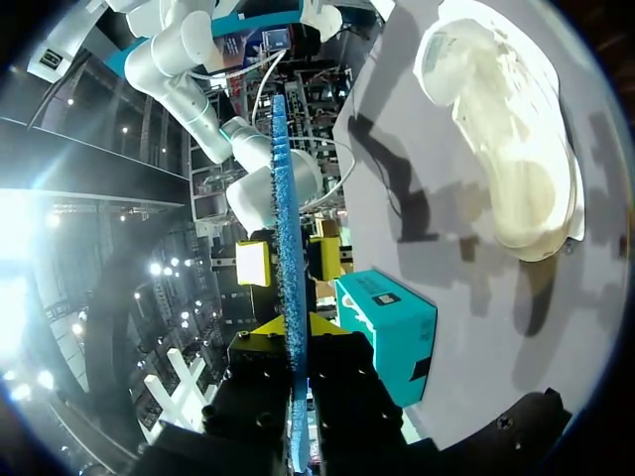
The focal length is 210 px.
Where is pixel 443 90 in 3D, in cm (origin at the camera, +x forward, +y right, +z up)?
(9.6, 9.1, 10.1)

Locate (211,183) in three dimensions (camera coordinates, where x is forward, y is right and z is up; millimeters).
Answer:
(2169, -1130, 612)

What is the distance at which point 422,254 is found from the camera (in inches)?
15.44

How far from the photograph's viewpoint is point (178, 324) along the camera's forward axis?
4.77 metres

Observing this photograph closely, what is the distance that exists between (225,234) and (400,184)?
253.24 inches

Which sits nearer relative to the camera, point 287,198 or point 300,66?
point 287,198

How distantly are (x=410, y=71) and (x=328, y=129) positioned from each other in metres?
2.46

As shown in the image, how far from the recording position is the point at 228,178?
2.19 meters

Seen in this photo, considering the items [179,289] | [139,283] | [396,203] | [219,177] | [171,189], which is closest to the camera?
[396,203]

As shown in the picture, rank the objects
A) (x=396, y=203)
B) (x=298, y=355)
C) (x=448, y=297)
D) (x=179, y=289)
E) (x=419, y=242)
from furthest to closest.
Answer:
(x=179, y=289)
(x=396, y=203)
(x=419, y=242)
(x=448, y=297)
(x=298, y=355)

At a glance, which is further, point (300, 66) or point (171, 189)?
point (171, 189)

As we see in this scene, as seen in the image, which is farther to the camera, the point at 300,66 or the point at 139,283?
the point at 139,283

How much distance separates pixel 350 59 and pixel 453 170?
2.60m

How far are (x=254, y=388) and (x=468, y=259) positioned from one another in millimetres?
326

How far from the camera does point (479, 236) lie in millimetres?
225

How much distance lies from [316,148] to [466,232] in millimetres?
2387

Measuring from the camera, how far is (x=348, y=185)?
2.739 ft

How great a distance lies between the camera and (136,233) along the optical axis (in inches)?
150.73

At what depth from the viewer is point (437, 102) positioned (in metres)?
0.10

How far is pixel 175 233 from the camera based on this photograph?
17.153ft

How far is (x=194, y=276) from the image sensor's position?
5.91 m

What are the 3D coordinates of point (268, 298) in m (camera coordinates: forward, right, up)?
(0.202, -0.042, -0.062)

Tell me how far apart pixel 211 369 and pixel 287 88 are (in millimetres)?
7813
